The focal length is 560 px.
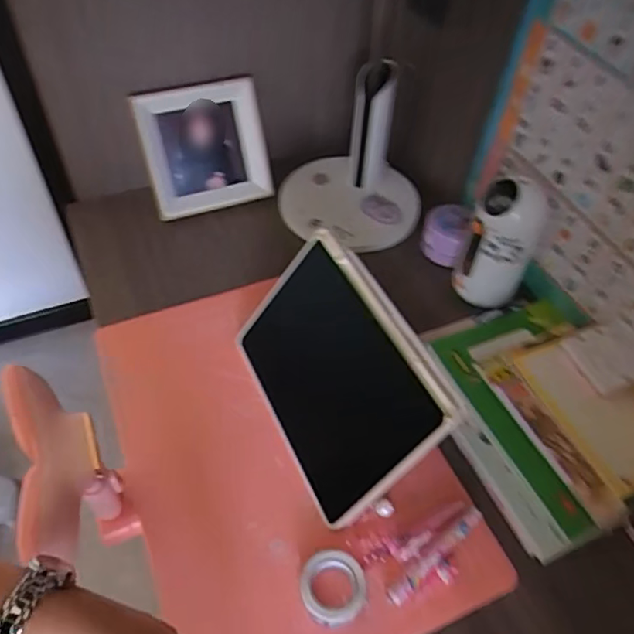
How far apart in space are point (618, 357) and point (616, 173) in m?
0.187

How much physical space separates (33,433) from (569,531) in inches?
20.16

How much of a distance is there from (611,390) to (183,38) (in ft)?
2.410

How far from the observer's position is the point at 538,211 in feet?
2.091

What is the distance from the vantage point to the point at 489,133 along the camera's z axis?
72.4 cm

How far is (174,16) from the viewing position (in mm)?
776

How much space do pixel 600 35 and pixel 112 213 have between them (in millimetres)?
758

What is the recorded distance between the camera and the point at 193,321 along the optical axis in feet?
2.387

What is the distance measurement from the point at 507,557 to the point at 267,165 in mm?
693

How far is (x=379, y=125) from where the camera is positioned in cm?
81.1

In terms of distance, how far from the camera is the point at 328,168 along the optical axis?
90.0 cm

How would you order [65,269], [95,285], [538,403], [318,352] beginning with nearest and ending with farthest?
[538,403]
[318,352]
[95,285]
[65,269]

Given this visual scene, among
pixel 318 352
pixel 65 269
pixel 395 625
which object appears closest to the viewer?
pixel 395 625

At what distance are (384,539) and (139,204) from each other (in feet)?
2.185

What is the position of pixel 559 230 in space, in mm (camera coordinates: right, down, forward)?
(287, -102, 665)

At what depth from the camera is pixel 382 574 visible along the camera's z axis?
52.7 cm

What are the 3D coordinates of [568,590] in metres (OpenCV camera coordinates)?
(0.236, 0.256, 0.525)

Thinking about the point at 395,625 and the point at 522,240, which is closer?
the point at 395,625

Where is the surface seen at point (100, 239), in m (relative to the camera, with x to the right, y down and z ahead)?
(-0.398, -0.143, 1.033)

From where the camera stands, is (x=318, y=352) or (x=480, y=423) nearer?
(x=480, y=423)

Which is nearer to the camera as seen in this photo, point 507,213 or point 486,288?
point 507,213

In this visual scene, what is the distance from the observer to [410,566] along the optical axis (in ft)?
1.735

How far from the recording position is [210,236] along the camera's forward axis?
38.62 inches
